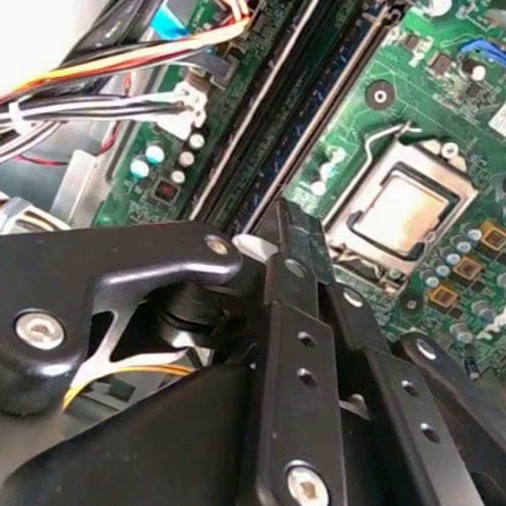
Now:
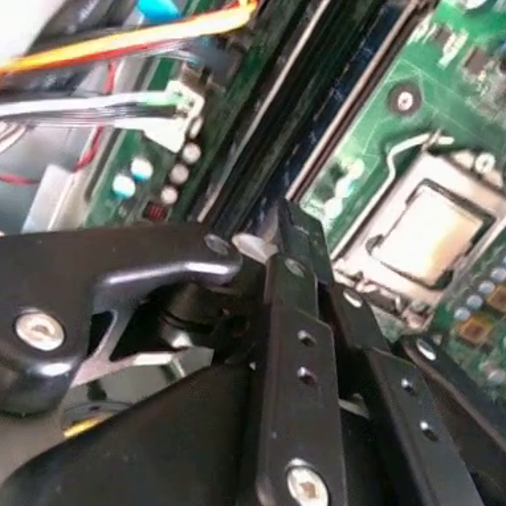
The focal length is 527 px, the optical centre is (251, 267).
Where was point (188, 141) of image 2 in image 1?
[194, 130]
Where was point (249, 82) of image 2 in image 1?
[245, 81]
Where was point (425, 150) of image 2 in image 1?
[398, 138]
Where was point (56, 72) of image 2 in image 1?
[84, 79]
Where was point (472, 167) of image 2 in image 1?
[439, 153]
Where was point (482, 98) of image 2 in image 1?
[447, 94]
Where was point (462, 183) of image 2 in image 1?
[431, 167]
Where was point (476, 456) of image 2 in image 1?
on the gripper
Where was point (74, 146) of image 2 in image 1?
[98, 134]
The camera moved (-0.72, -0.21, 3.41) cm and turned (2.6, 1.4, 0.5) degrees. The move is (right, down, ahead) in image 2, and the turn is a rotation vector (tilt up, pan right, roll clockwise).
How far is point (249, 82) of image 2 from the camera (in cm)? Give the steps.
Same point in image 1: (245, 81)
Lens distortion: small
Without the rotation = (245, 81) rotated by (-2.6, -1.4, -0.5) degrees = (231, 107)
Parallax in y = 107 − 82 = 25 px
Pixels from centre = 107 − 267 = -160 px
Depth = (focal length × move down − pixels from centre × move ahead) / parallax = (527 × (-0.21) − (-160) × 3.41) / 25 = (-110.67 − (-545.6)) / 25 = 434.93 / 25 = 17.4 cm
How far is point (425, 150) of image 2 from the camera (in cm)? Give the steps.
Same point in image 1: (398, 138)
Lens distortion: small
Without the rotation = (398, 138) rotated by (-2.6, -1.4, -0.5) degrees = (382, 163)
Parallax in x = 382 − 425 = -43 px
Pixels from centre = 382 − 251 = 131 px
Depth = (focal length × move right − pixels from centre × move ahead) / parallax = (527 × (-0.72) − 131 × 3.41) / (-43) = (-379.44 − 446.71) / (-43) = -826.15 / (-43) = 19.2 cm
